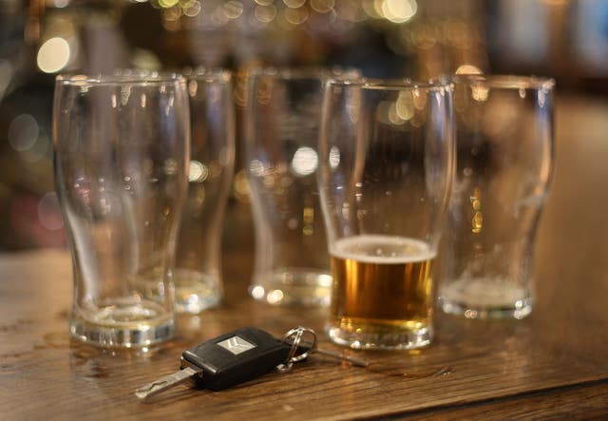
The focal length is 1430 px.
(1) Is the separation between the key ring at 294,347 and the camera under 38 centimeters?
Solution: nope
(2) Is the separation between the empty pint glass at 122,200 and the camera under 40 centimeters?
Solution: nope
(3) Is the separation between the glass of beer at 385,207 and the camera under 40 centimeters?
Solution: nope
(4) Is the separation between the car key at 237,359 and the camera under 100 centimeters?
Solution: yep
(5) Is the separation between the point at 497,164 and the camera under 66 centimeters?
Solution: nope
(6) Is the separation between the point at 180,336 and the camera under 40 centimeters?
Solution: nope
